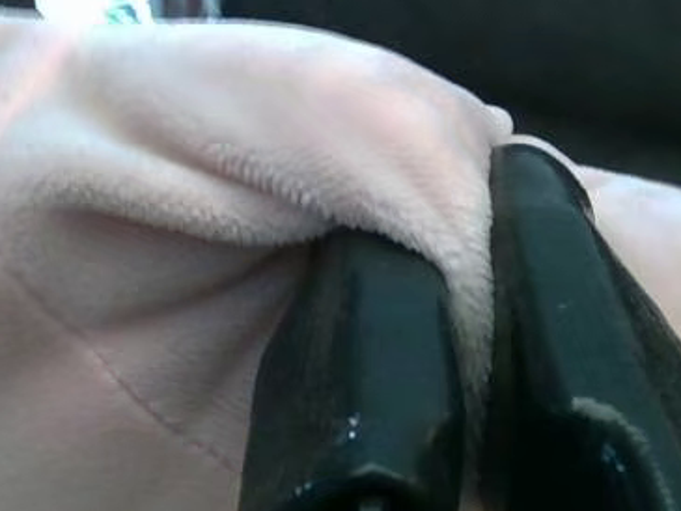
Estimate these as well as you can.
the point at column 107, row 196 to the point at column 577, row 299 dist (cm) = 4.4
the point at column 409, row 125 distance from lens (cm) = 7.0
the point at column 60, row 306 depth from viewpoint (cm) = 8.0
